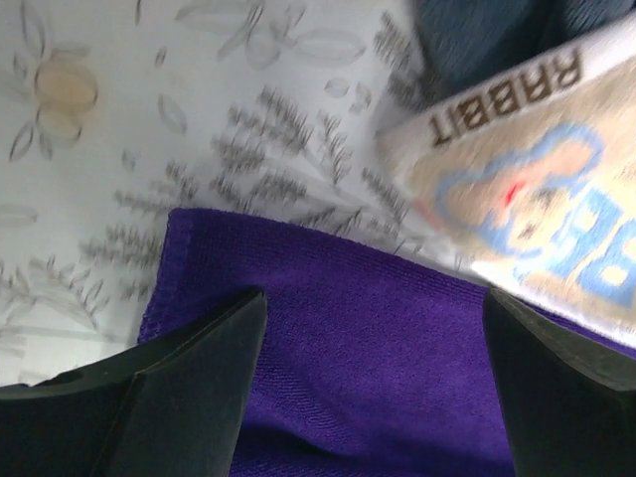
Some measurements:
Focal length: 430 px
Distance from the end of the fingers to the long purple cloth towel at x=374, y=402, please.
About 61 millimeters straight-line.
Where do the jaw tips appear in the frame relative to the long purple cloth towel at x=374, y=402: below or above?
In the frame, the jaw tips are above the long purple cloth towel at x=374, y=402.
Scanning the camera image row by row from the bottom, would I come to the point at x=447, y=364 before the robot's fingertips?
Yes.
